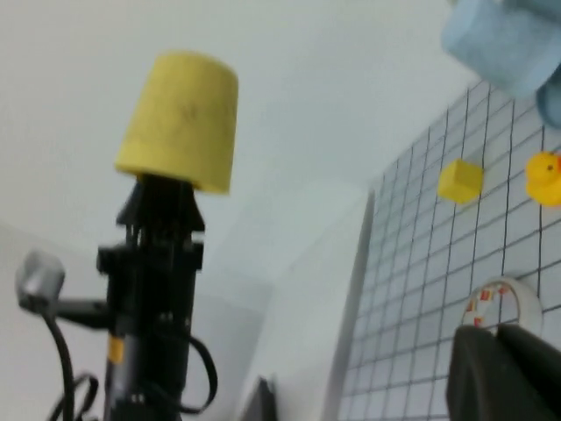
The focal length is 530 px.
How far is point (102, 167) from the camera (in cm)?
123.0
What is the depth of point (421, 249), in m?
0.70
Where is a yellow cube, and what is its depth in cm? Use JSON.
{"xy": [460, 181], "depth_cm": 59.9}
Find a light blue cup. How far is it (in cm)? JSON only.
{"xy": [509, 44], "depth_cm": 40.9}
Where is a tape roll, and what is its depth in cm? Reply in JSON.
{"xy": [530, 317], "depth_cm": 41.6}
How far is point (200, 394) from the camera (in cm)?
148.9
